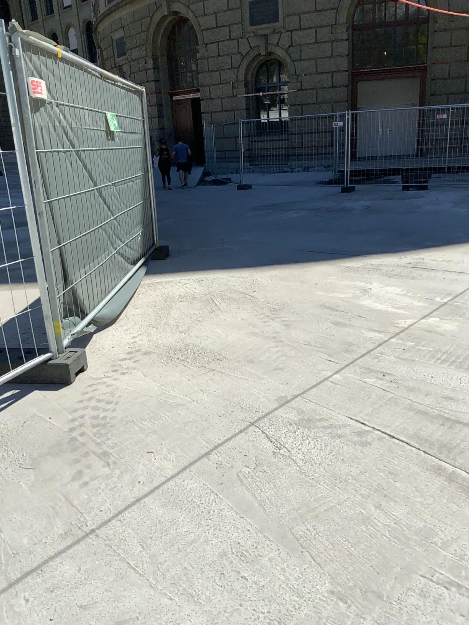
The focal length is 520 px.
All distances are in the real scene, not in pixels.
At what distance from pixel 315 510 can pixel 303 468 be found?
10.4 inches

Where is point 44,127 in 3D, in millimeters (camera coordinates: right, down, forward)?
(-1163, -1116, 3158)

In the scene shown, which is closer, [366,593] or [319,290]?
[366,593]

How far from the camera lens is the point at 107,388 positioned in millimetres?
3072

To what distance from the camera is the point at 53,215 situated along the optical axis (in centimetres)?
329

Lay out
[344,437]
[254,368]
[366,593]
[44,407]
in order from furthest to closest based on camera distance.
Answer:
[254,368] → [44,407] → [344,437] → [366,593]

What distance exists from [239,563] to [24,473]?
3.65 ft

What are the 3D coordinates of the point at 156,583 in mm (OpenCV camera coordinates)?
(-262, 905, 1724)

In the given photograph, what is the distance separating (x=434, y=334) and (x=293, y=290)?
4.88 ft

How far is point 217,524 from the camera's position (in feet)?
6.47

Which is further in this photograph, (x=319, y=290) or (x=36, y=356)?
(x=319, y=290)

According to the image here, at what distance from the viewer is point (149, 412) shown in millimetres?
2783

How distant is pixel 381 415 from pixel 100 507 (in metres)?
1.44

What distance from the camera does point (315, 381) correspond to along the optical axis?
310cm

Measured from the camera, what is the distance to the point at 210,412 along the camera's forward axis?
2.77 m

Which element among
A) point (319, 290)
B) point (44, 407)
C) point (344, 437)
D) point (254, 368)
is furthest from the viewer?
point (319, 290)

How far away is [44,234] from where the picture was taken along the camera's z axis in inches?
128

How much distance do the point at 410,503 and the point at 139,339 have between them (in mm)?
2309

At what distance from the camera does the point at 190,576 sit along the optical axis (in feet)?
5.73

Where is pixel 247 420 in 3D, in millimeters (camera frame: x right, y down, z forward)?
(58, 564, 2684)

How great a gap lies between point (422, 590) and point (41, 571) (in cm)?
127

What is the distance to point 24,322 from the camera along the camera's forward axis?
4.09 meters
